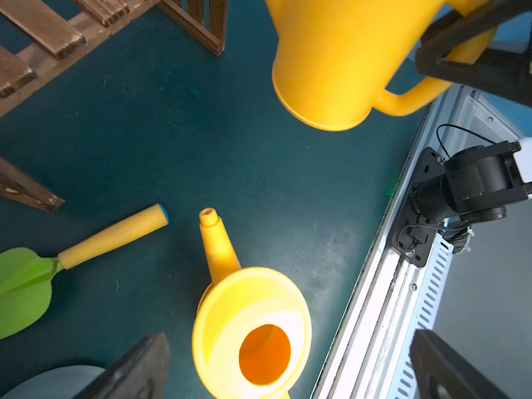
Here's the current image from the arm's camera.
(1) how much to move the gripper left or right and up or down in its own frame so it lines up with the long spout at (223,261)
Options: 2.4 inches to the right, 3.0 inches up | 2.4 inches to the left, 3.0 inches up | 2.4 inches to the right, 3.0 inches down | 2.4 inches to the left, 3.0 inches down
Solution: 2.4 inches to the left, 3.0 inches down
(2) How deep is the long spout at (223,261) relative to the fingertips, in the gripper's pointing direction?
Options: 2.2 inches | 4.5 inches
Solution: 4.5 inches
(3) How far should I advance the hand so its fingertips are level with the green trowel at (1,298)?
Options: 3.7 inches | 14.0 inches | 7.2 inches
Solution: 3.7 inches
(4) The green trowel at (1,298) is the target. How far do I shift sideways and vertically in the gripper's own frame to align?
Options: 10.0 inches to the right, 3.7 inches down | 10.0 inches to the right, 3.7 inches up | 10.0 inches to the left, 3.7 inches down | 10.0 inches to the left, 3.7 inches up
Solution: 10.0 inches to the left, 3.7 inches down
